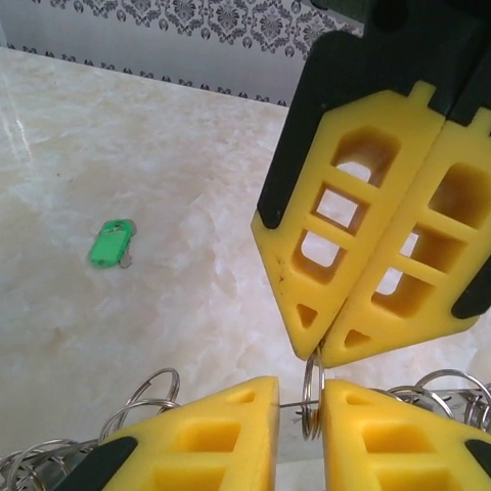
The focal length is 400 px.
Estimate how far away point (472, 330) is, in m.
0.309
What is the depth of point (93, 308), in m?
0.270
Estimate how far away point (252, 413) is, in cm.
7.1
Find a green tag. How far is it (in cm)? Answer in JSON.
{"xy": [108, 251], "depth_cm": 30.0}
